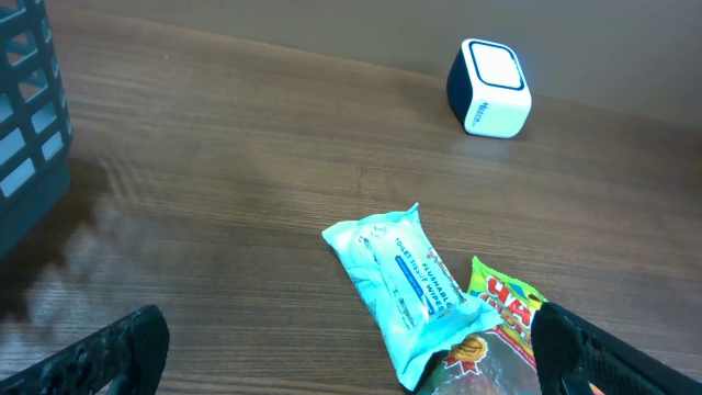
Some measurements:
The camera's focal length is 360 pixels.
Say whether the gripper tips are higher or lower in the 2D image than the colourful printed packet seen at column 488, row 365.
In the 2D image, the gripper tips appear higher than the colourful printed packet seen at column 488, row 365.
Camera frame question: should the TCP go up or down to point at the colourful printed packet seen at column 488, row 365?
Head down to aim at the colourful printed packet seen at column 488, row 365.
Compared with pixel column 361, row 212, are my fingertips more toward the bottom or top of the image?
The fingertips are nearer the bottom of the image than pixel column 361, row 212.
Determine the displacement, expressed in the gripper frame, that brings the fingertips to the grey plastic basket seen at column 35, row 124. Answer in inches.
7.7in left, 0.7in up and 5.6in forward to get there.
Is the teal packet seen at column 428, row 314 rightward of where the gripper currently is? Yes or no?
Yes.
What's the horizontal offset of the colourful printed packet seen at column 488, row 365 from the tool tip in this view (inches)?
Probably 3.3in right.
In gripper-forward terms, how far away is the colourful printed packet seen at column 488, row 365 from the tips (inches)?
Approximately 3.1in.
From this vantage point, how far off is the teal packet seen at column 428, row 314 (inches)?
Looks like 8.7in.
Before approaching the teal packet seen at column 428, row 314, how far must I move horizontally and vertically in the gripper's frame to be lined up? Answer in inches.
To line the gripper up with the teal packet seen at column 428, row 314 in its own frame, it should move 1.9in right and 3.5in down.
